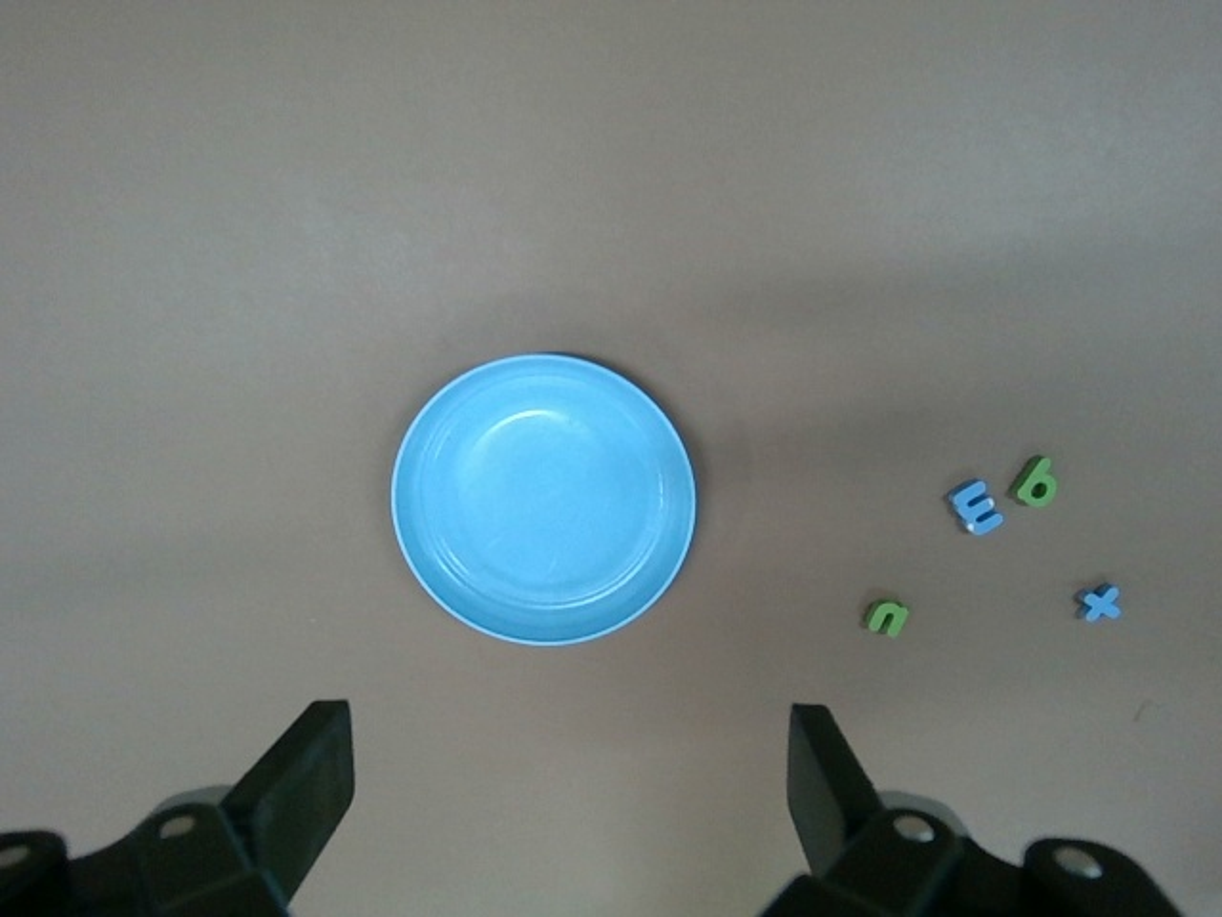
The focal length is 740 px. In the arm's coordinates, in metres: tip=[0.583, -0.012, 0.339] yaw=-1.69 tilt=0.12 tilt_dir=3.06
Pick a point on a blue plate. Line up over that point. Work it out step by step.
Blue plate: at (545, 486)
Spot straight below the gripper: (599, 454)
Offset right in the image: about -0.038 m
Offset up in the image: about -0.021 m
Image right, in the arm's axes = (cos(yaw), sin(yaw)) = (cos(-1.69), sin(-1.69)) = (-0.119, -0.993)
Image up, in the arm's axes = (-sin(yaw), cos(yaw)) = (0.993, -0.119)
Move = offset right * image right + offset up * image up = -0.038 * (-0.119, -0.993) + (-0.021) * (0.993, -0.119) = (-0.016, 0.040) m
Goal = tip + move = (0.583, -0.012) + (-0.016, 0.040) = (0.567, 0.028) m
Length of the move = sqrt((-0.016)^2 + 0.040^2) = 0.043 m
Lined up already (within 0.02 m)? 0.043 >= 0.02, so no
